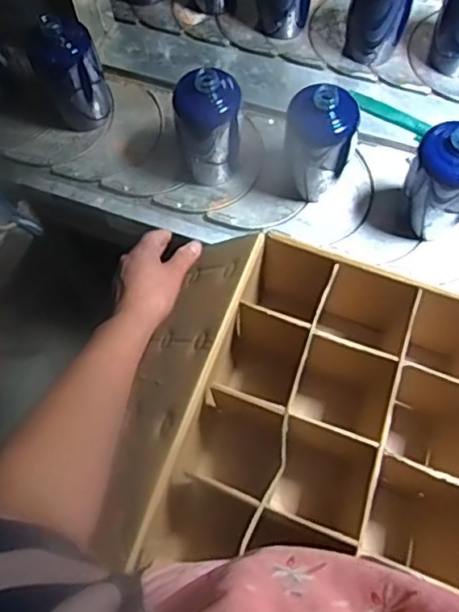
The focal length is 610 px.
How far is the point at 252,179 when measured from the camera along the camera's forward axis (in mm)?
808

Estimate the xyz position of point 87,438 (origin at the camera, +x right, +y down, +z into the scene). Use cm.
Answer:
(-10.2, 8.9, 45.7)

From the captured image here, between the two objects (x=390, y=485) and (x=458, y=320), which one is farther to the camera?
(x=390, y=485)

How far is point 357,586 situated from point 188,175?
1.921 feet

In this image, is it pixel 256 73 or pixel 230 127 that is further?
pixel 256 73

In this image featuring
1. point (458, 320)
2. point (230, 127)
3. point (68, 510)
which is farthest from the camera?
point (230, 127)

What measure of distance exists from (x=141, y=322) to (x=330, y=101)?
31.5 cm

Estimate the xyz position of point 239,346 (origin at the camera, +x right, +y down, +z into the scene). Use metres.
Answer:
(0.011, 0.043, 0.787)

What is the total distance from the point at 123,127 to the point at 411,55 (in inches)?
17.31

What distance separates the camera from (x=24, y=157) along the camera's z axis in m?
0.822

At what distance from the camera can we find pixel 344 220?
30.80 inches

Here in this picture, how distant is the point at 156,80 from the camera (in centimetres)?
84.8

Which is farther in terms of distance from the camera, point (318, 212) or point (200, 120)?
point (318, 212)

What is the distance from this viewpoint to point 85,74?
0.740 metres

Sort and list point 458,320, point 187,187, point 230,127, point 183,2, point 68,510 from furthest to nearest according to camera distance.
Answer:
point 183,2 → point 187,187 → point 230,127 → point 458,320 → point 68,510

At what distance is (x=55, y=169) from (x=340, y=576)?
0.653m

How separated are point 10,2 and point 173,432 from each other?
0.586m

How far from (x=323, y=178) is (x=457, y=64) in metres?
0.279

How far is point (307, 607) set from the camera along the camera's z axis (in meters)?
0.296

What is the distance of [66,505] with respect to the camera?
43.2cm

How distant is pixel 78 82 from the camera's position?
0.740 meters

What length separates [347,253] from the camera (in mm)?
764

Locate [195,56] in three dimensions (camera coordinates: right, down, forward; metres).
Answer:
(-0.049, -0.366, 0.844)
